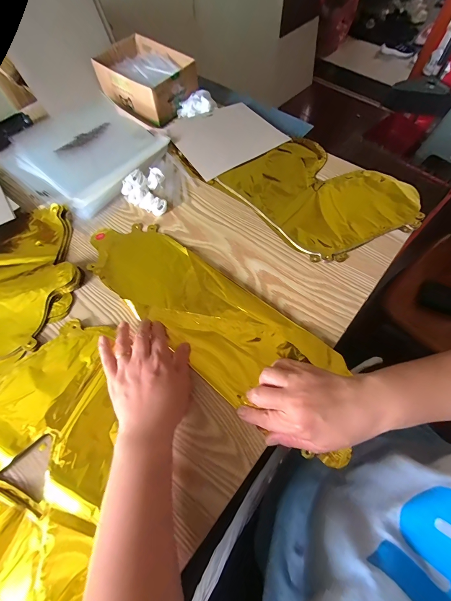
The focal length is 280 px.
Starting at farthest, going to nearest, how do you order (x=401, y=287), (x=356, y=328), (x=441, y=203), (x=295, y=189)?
(x=401, y=287) > (x=441, y=203) > (x=356, y=328) > (x=295, y=189)

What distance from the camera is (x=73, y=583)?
0.260 metres

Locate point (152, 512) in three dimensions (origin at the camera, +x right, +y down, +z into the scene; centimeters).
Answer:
(-5.9, 17.1, 22.3)

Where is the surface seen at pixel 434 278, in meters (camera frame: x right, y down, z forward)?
(0.717, -0.076, 0.949)

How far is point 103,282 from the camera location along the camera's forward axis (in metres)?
0.411

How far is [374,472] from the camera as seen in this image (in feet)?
0.931

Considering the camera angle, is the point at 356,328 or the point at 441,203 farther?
the point at 441,203

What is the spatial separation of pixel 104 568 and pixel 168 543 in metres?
0.047

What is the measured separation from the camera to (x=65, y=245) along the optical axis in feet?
1.451

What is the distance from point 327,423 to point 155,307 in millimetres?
255

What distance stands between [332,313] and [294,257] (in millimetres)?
102

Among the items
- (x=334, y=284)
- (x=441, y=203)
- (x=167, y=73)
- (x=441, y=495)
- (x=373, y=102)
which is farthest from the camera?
(x=373, y=102)

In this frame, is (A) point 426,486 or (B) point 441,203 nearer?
(A) point 426,486

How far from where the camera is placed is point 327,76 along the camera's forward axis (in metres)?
2.128

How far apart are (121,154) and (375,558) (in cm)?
62.0

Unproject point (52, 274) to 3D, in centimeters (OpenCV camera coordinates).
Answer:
(-25.3, -3.8, 40.3)

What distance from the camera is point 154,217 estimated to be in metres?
0.464

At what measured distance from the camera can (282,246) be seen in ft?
1.412

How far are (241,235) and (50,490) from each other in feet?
1.315

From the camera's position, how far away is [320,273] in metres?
0.404

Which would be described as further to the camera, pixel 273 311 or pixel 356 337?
pixel 356 337

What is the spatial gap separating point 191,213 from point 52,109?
16.41 inches

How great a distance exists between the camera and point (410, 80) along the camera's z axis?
145.7 centimetres
